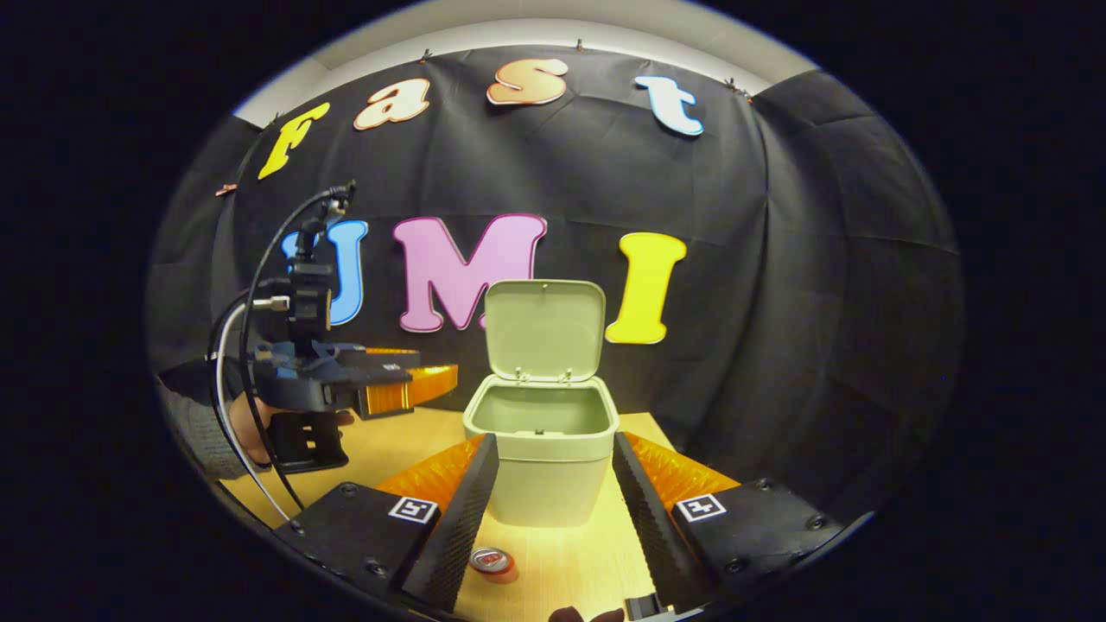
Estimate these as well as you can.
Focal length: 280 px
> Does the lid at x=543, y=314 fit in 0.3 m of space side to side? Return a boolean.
true
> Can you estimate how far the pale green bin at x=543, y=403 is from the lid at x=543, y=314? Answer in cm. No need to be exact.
approx. 20 cm
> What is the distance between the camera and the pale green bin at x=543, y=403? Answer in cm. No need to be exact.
approx. 50 cm
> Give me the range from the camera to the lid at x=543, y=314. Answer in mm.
approx. 444 mm
